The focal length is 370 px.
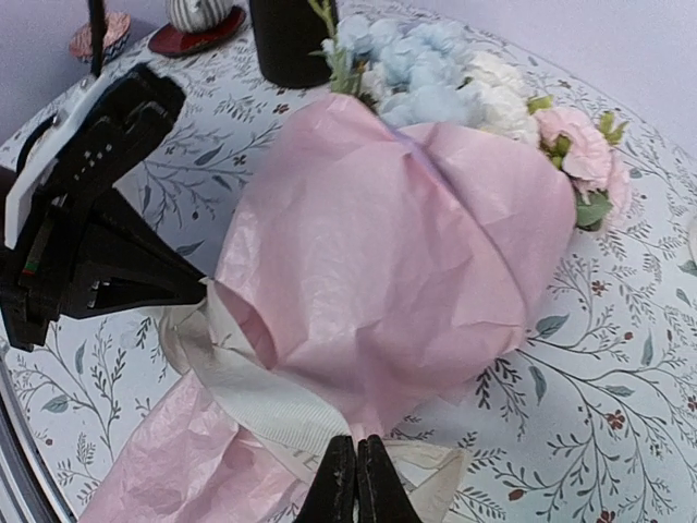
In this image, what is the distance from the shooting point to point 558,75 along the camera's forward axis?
39.6cm

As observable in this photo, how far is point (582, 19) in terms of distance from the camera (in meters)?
0.33

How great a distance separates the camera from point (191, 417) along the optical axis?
16.0 centimetres

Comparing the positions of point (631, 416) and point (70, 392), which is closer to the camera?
point (631, 416)

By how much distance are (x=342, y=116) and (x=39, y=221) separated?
15.8 cm

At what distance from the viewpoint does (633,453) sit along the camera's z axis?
0.619ft

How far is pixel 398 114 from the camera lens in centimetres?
19.4

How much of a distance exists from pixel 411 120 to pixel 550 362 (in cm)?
18.7

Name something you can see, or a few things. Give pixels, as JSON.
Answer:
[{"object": "cream ribbon", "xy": [261, 399]}]

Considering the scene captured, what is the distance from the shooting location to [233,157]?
1.085 feet

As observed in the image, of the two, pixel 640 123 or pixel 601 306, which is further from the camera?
pixel 640 123

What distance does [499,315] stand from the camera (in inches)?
6.98

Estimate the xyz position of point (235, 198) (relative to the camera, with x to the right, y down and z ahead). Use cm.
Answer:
(-9.8, -5.2, 30.5)

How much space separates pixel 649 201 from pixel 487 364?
0.28m

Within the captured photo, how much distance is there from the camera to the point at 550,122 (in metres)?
0.23

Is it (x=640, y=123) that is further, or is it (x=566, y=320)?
(x=640, y=123)

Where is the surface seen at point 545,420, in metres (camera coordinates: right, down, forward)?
(0.131, 0.108, 0.210)

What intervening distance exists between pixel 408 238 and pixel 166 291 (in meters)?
0.13
